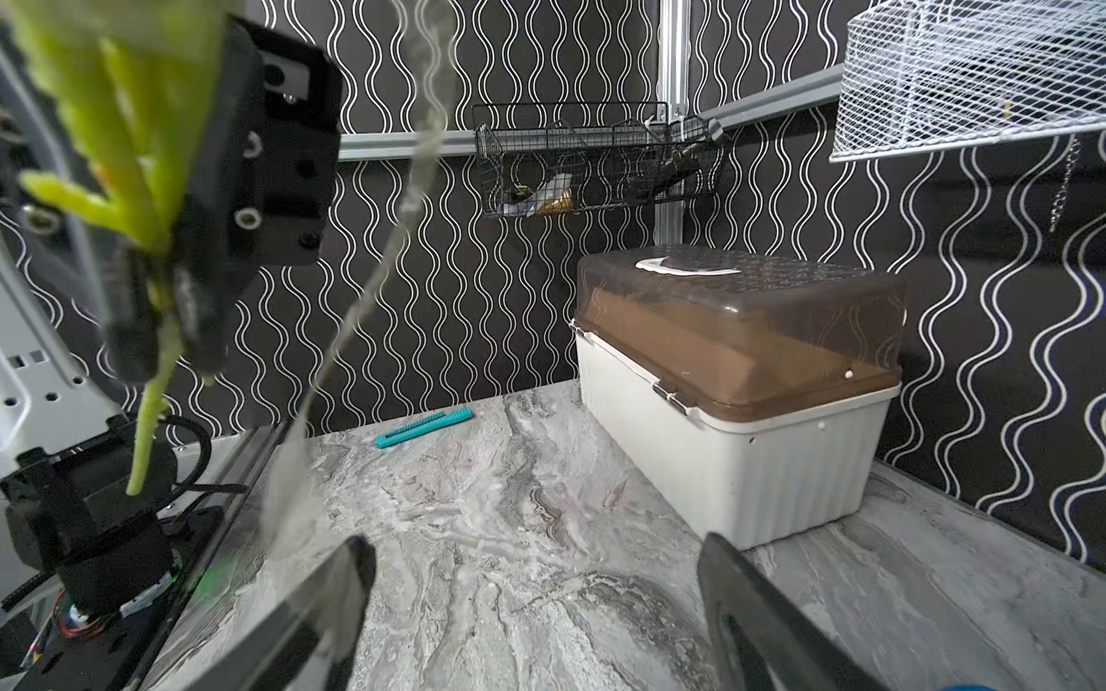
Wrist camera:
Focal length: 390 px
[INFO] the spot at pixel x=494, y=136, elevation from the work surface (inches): 16
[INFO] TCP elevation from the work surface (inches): 8
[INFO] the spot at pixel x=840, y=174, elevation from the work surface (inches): 12
